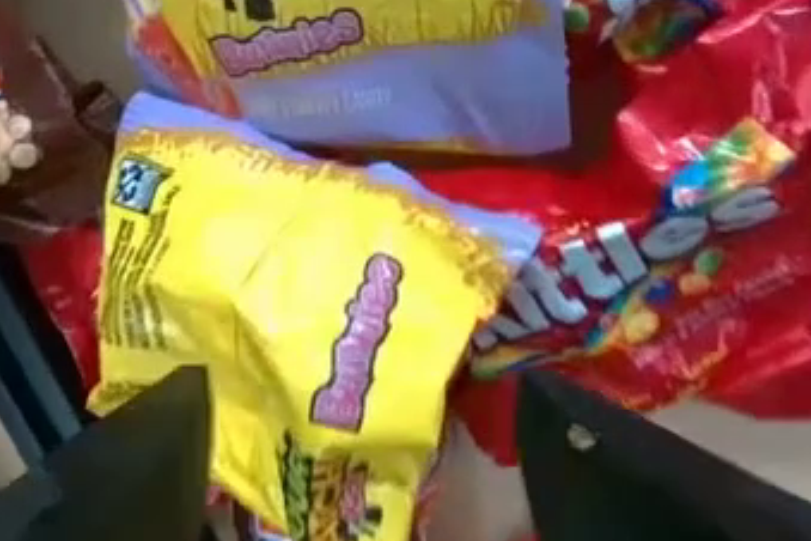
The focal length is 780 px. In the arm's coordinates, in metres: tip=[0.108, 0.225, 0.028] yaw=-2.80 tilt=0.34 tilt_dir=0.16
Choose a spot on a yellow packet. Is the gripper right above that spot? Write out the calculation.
Yellow packet: at (297, 353)
Spot straight below the gripper: (373, 407)
Offset right in the picture ≈ -0.011 m
Offset up in the picture ≈ 0.007 m
Picture right, in the arm's axes = (cos(yaw), sin(yaw)) = (cos(-2.80), sin(-2.80)) = (-0.942, -0.335)
Picture up, in the arm's axes = (-sin(yaw), cos(yaw)) = (0.335, -0.942)
Move = offset right × picture right + offset up × picture up = -0.011 × (-0.942, -0.335) + 0.007 × (0.335, -0.942) = (0.013, -0.003) m
Goal = tip + move = (0.108, 0.225) + (0.013, -0.003) = (0.121, 0.222) m
Length of the move = √(0.013² + (-0.003)²) = 0.013 m
Lined up (within 0.02 m)? 0.013 < 0.02, so yes
